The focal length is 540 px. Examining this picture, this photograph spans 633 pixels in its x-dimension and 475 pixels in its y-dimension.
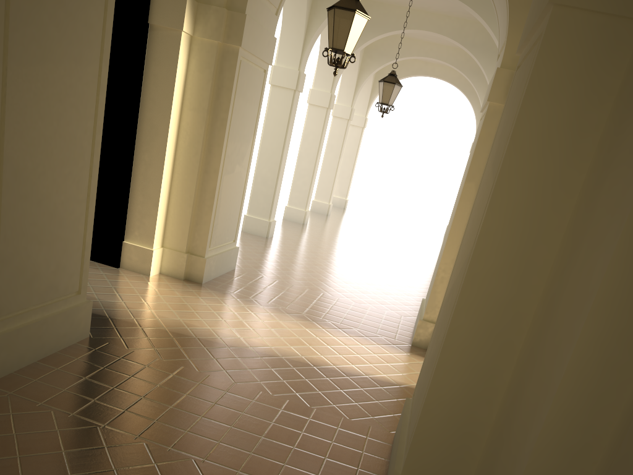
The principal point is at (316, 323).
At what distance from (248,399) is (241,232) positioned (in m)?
8.84

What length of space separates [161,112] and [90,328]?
3555 mm

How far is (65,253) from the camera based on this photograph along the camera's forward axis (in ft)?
17.3

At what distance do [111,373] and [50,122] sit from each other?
233cm

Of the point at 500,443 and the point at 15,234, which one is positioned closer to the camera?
the point at 500,443

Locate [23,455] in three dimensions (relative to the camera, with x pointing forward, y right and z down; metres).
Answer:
(3.91, -2.11, 0.95)

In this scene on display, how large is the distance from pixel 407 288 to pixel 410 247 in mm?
6404

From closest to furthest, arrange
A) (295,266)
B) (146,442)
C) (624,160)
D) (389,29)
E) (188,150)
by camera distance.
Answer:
1. (624,160)
2. (146,442)
3. (188,150)
4. (295,266)
5. (389,29)

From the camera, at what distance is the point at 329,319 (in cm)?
860

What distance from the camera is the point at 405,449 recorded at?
4211 millimetres

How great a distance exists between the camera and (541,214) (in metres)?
3.33

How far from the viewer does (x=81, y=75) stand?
4789mm

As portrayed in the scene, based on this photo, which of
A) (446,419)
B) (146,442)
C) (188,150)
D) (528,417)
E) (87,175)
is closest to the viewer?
(528,417)

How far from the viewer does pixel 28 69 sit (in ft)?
13.8

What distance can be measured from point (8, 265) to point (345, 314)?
5455 millimetres

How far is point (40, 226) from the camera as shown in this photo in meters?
4.82

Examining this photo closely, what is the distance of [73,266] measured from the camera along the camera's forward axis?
215 inches

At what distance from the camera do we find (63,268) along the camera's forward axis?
532cm

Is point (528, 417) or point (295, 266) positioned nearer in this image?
point (528, 417)

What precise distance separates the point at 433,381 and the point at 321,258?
372 inches

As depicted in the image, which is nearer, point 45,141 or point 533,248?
point 533,248

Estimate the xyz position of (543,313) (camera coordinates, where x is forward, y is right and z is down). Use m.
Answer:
(3.27, 1.37, -0.06)

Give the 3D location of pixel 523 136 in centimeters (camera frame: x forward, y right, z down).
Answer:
(324, 124, -112)
